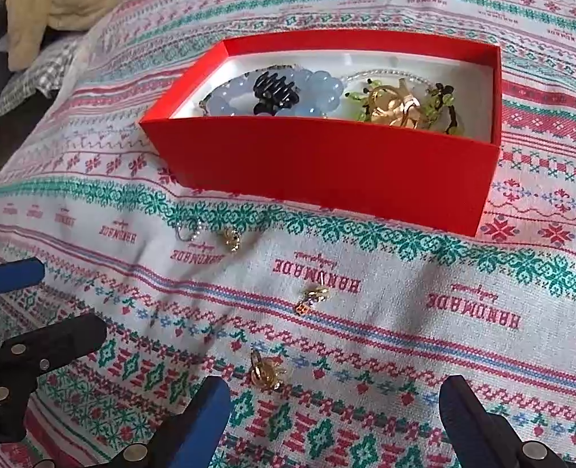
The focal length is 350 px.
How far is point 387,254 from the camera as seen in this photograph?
14.7cm

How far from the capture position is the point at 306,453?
0.11m

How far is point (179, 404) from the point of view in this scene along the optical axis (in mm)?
136

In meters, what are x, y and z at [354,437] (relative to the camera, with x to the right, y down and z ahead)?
(0.023, 0.075, 0.112)

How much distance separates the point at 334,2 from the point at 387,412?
38.5cm

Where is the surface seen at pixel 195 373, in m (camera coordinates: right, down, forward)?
(-0.043, 0.061, 0.144)

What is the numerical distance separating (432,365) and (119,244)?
0.19m

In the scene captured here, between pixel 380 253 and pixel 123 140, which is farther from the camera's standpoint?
pixel 123 140

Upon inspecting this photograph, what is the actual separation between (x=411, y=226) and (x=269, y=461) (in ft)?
0.40

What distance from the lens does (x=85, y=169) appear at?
0.25 meters

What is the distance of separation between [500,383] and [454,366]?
0.068ft

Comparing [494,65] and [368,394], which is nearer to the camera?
[368,394]

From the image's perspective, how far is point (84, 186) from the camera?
23.8cm

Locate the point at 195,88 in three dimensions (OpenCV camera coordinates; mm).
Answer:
(-62, -96, 210)

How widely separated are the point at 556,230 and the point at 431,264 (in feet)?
0.22

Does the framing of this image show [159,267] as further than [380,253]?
Yes

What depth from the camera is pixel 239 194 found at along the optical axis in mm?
203

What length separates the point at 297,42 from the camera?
20.2 centimetres

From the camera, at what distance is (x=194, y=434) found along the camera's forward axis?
0.259 ft

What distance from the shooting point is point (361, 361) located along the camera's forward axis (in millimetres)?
131

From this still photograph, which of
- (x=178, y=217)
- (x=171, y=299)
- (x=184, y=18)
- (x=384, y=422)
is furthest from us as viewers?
(x=184, y=18)

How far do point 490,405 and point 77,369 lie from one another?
8.06 inches

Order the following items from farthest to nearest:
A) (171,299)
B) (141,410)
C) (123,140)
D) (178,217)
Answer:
(123,140) → (178,217) → (171,299) → (141,410)
